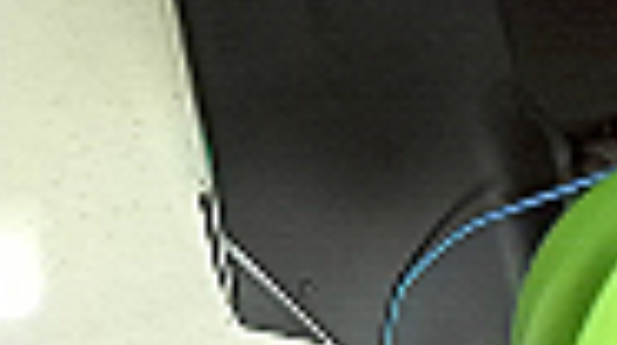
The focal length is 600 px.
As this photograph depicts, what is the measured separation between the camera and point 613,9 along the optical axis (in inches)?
17.91

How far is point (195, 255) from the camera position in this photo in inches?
28.92

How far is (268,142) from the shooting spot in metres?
0.407

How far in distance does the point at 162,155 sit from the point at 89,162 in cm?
7.9

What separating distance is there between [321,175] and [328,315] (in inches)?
3.53

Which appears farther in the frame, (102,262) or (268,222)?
(102,262)

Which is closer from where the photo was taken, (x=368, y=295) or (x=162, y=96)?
(x=368, y=295)

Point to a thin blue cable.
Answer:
(507,215)

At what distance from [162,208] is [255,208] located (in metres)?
0.351

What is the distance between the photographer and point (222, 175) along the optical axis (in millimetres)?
407

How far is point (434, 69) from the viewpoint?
40.7cm

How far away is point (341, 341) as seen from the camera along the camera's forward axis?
398 mm

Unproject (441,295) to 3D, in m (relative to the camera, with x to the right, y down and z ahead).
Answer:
(0.088, 0.081, 0.397)

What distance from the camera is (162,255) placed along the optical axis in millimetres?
734

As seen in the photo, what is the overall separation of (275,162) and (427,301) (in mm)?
136

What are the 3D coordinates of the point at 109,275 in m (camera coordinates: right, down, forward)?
(-0.220, 0.114, 0.734)

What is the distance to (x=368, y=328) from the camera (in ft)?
1.307
